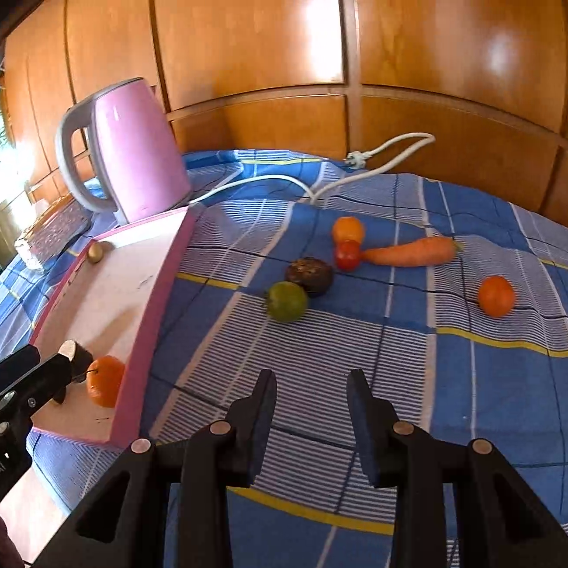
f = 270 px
Operator: After a quarter turn clockwise of the image, which of the green tomato at (286,298) or the pink kettle at (138,162) lies closer to the right edge?
Robot: the pink kettle
Operator: If the carrot at (427,251) were shoved sideways into the pink kettle at (138,162), which side of the carrot at (427,251) would take the hit, left or right, as the camera sees it?
Robot: left
Operator: Would shifting the carrot at (427,251) a little to the left in the picture bring it closer to the pink kettle at (138,162) there?
Robot: yes
Operator: Plotting raw top-origin pixel (x, y) centers on a standard y-up chart, which point sits nearer the chart's top, the green tomato at (286,298) or the pink kettle at (138,162)?
Robot: the green tomato
